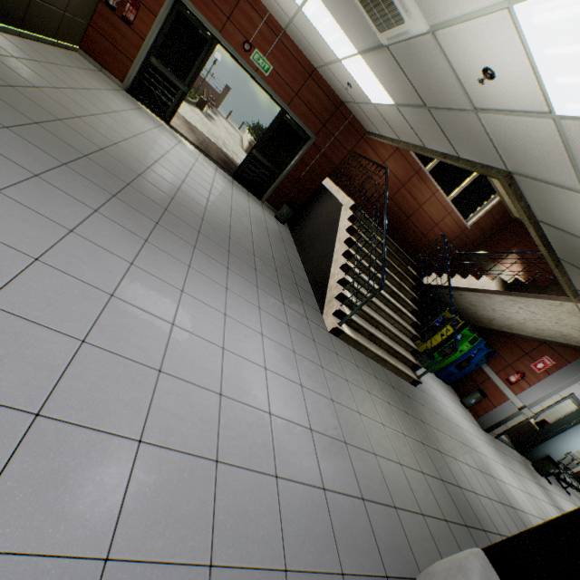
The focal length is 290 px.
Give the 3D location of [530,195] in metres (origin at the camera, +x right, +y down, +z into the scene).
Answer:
(3.12, -1.23, 3.76)

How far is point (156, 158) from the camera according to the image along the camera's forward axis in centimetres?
496

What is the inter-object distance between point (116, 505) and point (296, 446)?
4.66 feet

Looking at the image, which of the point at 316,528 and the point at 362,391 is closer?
the point at 316,528

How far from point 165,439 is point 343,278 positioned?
4.12 m

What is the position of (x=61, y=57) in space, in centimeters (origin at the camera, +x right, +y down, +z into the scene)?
(-411, -417, 521)

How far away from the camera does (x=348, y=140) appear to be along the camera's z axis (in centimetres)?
788

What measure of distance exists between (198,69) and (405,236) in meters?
7.56

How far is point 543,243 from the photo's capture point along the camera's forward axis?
14.6 ft

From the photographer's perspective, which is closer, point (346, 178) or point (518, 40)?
point (518, 40)

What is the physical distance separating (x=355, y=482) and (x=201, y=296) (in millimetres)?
2285

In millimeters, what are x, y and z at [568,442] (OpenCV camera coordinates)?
(8183, 4484, 8516)

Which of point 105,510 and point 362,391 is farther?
point 362,391

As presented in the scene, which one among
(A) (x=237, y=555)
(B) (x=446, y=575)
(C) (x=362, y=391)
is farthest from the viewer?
(C) (x=362, y=391)

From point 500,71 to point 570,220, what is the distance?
214cm

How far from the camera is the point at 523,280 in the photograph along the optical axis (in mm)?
8711

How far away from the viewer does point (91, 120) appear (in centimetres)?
422

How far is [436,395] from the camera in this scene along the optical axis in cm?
679

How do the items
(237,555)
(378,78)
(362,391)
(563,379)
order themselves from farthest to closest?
(563,379), (378,78), (362,391), (237,555)

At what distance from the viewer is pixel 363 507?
8.11ft

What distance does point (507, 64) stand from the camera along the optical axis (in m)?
2.39

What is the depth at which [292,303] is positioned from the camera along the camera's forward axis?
15.1 feet

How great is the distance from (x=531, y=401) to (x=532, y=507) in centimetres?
234
